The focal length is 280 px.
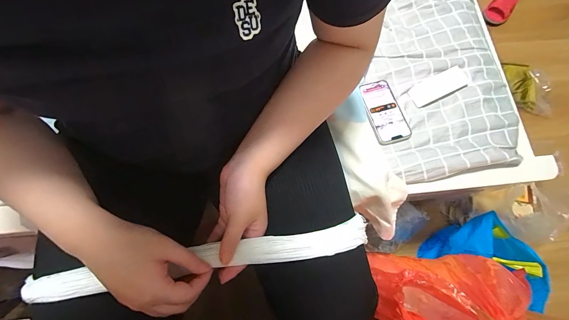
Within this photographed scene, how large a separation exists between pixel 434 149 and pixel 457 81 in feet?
0.608

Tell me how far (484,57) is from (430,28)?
0.464 ft

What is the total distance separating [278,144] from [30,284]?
35.6 cm

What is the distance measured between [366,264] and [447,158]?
304mm

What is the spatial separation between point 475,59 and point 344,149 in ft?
1.425

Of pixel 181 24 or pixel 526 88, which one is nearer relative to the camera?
pixel 181 24

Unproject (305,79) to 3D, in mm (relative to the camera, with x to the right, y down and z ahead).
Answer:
(27, -107, 369)

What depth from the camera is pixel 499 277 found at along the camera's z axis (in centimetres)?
46.9

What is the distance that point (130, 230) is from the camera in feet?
0.957

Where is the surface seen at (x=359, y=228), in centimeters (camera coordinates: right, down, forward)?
(10.0, 9.2, 37.2)

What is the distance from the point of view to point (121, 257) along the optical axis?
27.3cm

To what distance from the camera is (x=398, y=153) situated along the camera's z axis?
56.8 centimetres

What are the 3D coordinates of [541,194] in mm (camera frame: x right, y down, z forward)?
(781, 104, 847)

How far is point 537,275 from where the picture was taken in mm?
652

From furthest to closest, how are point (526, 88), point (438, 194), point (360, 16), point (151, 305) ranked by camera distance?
point (526, 88)
point (438, 194)
point (360, 16)
point (151, 305)

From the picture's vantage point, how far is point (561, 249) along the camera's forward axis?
1.019 metres

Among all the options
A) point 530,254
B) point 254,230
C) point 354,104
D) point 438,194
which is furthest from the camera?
point 438,194

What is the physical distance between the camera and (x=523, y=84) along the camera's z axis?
3.789ft

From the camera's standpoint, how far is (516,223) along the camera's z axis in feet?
2.580

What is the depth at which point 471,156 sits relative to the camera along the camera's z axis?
1.806ft

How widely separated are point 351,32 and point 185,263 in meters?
0.339

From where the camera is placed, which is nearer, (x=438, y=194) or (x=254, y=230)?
(x=254, y=230)
